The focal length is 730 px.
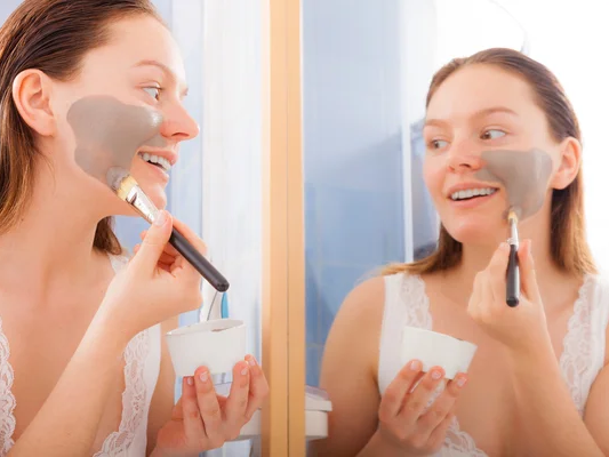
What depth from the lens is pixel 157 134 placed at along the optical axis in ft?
2.93

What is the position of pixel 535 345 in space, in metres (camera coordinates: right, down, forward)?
(0.29, 0.15, 0.92)

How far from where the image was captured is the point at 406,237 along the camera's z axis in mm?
1001

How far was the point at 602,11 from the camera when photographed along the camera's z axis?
3.41 ft

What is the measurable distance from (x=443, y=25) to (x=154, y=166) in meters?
0.45

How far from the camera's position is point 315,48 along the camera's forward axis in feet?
3.36

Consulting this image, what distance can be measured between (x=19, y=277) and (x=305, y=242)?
1.19 feet

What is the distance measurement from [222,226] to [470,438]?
415 millimetres

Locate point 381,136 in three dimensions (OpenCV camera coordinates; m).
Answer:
(0.11, -0.13, 1.02)

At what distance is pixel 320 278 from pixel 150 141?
11.5 inches

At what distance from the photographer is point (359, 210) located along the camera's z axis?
1.01 meters

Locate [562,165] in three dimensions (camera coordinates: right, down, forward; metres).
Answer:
(0.35, -0.09, 0.99)

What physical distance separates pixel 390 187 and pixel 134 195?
1.15 feet

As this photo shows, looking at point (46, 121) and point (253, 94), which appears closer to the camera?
point (46, 121)

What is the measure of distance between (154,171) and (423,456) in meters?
0.49

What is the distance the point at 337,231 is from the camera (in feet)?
3.30

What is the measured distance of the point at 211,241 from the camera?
0.94m

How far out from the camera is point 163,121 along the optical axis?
0.89 meters

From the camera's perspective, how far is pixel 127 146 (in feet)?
2.85

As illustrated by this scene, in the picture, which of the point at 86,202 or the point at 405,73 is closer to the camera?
the point at 86,202
